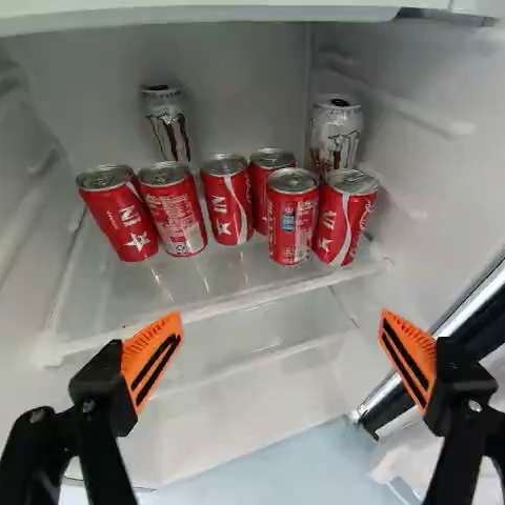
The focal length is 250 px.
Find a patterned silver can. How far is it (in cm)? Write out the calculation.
Position in the image: (166, 120)
Edges: (150, 126), (185, 120)
Size in the image = √((185 − 150)² + (126 − 120)²) = 36 px
Real size ≈ 4.4 cm
Distance = focal length × real size ÷ size in the image = 250 × 4.4 ÷ 36 = 30.6 cm
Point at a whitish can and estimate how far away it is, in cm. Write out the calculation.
Position in the image: (337, 138)
Edges: (311, 134), (360, 137)
Size in the image = √((360 − 311)² + (137 − 134)²) = 49 px
Real size ≈ 5.7 cm
Distance = focal length × real size ÷ size in the image = 250 × 5.7 ÷ 49 = 29.1 cm
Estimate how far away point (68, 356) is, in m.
0.237
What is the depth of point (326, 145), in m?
0.289
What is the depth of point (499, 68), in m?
0.169
